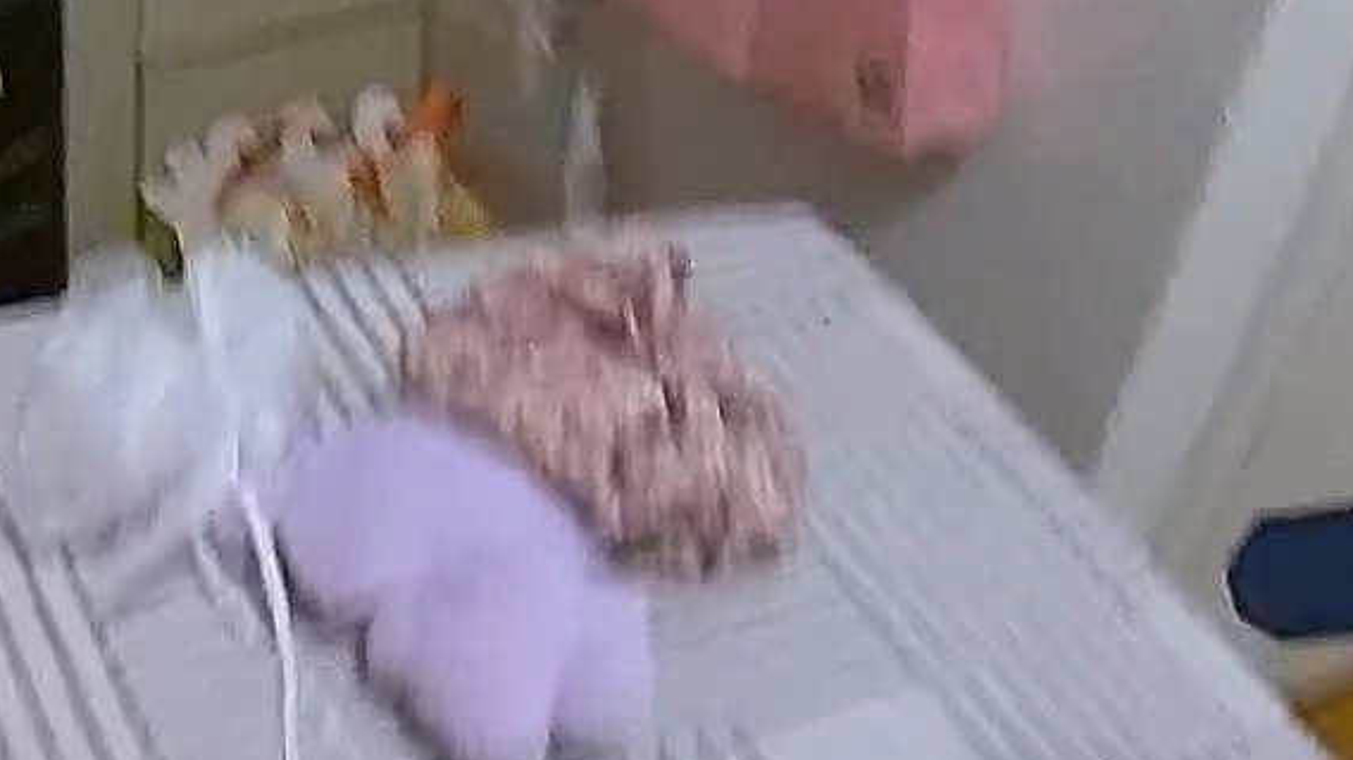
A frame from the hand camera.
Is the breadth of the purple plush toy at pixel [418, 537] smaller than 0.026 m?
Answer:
no
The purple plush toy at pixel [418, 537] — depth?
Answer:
About 39 cm from the camera.
